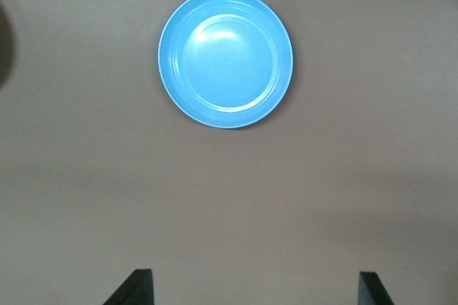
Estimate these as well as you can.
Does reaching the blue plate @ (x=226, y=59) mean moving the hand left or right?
Looks like left.
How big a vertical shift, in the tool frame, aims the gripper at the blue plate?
15.9cm up relative to the gripper axis.
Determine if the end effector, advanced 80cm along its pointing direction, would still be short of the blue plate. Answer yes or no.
no
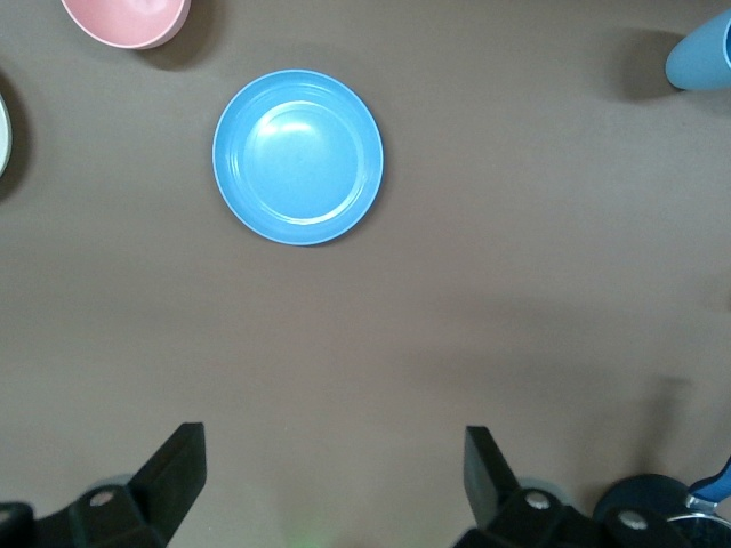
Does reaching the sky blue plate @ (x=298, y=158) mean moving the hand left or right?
Looks like left.
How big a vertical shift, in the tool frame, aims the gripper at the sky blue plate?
15.8cm up relative to the gripper axis.
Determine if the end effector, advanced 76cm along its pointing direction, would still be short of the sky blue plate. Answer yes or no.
no
